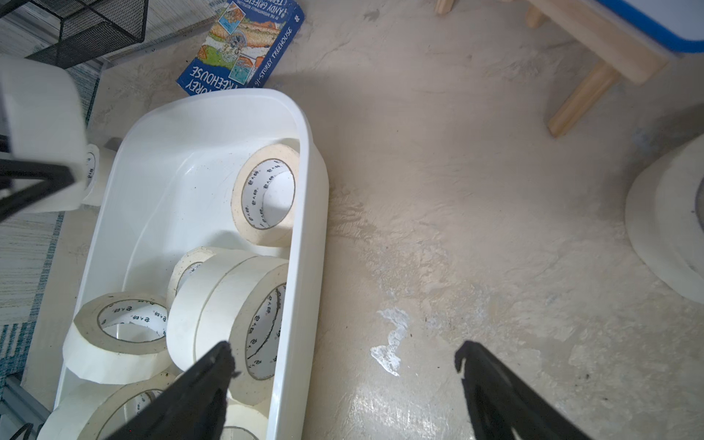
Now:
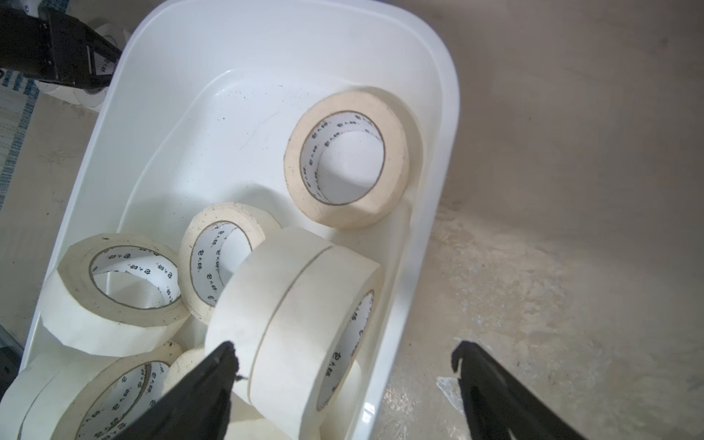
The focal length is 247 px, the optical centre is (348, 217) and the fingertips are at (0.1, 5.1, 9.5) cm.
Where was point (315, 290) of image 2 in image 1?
[234, 283]
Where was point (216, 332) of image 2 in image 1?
[170, 328]
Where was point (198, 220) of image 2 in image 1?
[178, 267]
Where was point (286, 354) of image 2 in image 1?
[213, 327]
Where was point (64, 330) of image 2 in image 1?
[80, 365]
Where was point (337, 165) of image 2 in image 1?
[275, 200]
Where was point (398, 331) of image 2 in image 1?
[291, 304]
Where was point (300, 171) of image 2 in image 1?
[242, 210]
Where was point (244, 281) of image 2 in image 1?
[186, 288]
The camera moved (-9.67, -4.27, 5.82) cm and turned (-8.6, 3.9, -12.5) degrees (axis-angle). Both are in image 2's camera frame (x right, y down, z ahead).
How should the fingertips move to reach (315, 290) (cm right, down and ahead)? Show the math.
Match in image 1: (234, 283)
Lens distortion: small
With the camera's turn undone = (234, 283) rotated by (8.6, -3.9, 12.5) degrees = (208, 218)
Shift in x = 208 - 315 = -107 px
Pixels from centre = 208 - 348 = -140 px
Depth = (focal length * move right - pixels from centre * move ahead) / shift = (247 * (-9.67) - (-140) * 5.82) / (-107) = (-2388.49 - (-814.8)) / (-107) = -1573.69 / (-107) = 14.7 cm
Right of the camera ~ -1.9 cm
Down from the camera ~ 4.0 cm
Offset = (right, down, depth) - fingertips = (-1.9, 4.0, 14.7) - (0.1, 5.1, 9.5) = (-2.0, -1.1, 5.2) cm
Between the fingers? no
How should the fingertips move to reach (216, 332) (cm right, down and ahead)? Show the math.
Match in image 1: (170, 328)
Lens distortion: small
With the camera's turn undone = (170, 328) rotated by (8.6, -3.9, 12.5) degrees = (135, 249)
Shift in y = 249 - 332 = -83 px
Pixels from centre = 249 - 217 = 32 px
Depth = (focal length * move down - pixels from centre * move ahead) / shift = (247 * (-4.27) - 32 * 5.82) / (-83) = (-1054.69 - 186.24) / (-83) = -1240.93 / (-83) = 15.0 cm
Right of the camera ~ -8.0 cm
Down from the camera ~ 6.4 cm
Offset = (right, down, depth) - fingertips = (-8.0, 6.4, 15.0) - (0.1, 5.1, 9.5) = (-8.1, 1.3, 5.5) cm
Between the fingers? no
